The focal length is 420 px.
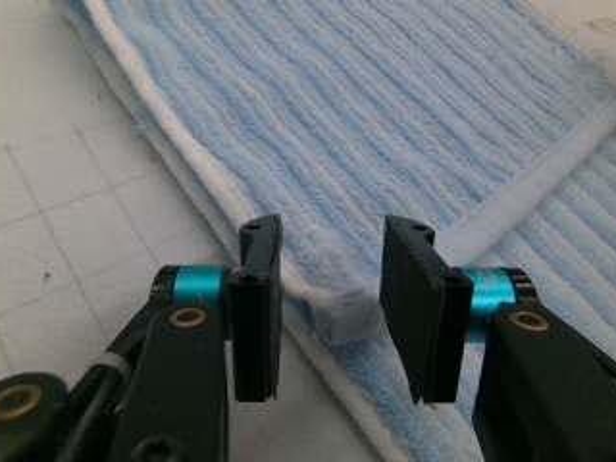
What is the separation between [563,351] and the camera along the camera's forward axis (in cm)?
6.3

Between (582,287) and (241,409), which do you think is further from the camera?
(582,287)

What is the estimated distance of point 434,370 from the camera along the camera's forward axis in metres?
0.074

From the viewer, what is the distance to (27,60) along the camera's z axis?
5.41 inches

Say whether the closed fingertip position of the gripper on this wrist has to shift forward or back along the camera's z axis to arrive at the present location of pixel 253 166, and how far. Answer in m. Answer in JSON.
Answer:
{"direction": "forward", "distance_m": 0.030}

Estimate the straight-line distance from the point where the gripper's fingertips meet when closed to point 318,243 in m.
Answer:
0.011

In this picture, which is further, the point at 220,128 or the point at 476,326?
the point at 220,128

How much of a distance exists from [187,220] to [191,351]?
0.071 metres

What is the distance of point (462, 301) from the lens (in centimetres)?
7.1

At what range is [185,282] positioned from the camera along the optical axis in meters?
0.078

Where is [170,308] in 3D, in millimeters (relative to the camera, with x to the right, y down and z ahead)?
(-23, 13, 69)

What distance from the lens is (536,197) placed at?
0.177 m

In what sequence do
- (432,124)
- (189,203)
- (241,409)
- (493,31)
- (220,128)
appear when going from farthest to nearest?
(493,31) → (432,124) → (220,128) → (189,203) → (241,409)

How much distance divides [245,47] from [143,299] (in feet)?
0.395

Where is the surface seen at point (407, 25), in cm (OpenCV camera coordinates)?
(5.4, -11.3, 23.1)

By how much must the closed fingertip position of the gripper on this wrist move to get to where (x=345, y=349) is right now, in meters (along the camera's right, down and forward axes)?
(0.005, 0.025, 0.002)

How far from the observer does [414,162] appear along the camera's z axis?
17.1 centimetres

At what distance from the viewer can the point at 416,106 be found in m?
0.192

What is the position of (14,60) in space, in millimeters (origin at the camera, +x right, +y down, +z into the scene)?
(-99, -57, 136)

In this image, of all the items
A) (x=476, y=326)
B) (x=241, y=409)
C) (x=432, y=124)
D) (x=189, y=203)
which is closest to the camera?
(x=476, y=326)

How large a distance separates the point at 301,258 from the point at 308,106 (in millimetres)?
81

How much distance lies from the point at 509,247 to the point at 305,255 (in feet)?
0.288

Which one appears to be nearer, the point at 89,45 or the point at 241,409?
the point at 241,409

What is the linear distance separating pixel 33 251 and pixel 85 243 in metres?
0.012

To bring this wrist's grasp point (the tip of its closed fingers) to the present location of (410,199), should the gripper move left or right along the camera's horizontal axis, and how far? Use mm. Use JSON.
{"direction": "right", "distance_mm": 33}

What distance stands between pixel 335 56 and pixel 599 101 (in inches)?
6.18

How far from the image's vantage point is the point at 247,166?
0.143 metres
